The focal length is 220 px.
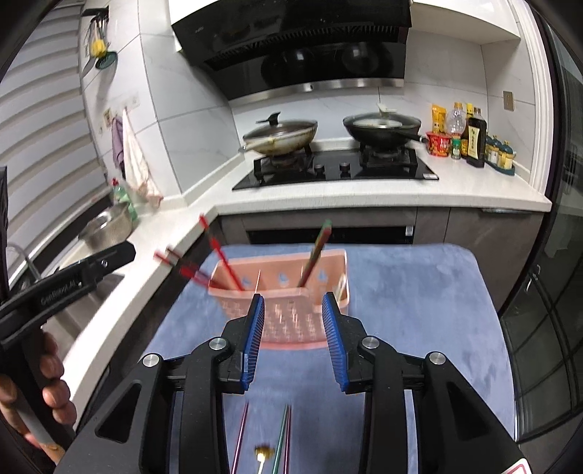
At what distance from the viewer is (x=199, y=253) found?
2.276 feet

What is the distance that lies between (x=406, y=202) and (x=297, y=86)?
762 mm

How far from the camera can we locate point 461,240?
640 mm

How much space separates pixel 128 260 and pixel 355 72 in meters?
1.089

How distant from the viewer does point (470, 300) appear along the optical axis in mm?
330

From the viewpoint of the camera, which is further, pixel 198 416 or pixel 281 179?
pixel 281 179

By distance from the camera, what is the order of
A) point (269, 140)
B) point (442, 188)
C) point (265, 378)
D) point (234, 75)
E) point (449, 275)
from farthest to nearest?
point (234, 75) → point (269, 140) → point (442, 188) → point (449, 275) → point (265, 378)

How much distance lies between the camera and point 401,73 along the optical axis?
0.714 m

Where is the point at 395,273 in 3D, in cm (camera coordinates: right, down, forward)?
(21.3, 5.9, 43.5)

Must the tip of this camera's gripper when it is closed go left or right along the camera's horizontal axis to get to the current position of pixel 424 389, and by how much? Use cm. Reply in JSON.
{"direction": "right", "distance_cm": 4.5}

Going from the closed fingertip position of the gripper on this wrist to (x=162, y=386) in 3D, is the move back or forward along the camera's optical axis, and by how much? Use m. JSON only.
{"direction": "back", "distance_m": 0.073}

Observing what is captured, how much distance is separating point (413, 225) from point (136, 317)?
33.02 inches

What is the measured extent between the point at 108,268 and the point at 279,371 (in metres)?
0.291

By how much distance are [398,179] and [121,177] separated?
112.6cm

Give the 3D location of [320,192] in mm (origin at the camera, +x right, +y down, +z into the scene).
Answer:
(83, -161, 677)

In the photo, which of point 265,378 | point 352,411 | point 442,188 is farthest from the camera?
point 442,188

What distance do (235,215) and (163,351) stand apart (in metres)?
0.530

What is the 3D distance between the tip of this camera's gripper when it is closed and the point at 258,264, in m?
0.205

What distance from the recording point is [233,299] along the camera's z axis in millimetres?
290

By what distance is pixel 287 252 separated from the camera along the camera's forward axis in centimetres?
55.7

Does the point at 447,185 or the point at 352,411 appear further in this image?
the point at 447,185

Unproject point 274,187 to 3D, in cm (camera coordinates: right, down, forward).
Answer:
(-6.5, -20.3, 78.0)

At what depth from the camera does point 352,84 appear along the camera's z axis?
83.4 cm

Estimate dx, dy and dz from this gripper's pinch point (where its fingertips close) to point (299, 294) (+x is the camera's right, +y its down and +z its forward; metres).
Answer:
(0.006, 0.021, 0.132)

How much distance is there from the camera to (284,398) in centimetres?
28.1

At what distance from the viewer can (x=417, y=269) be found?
427 millimetres
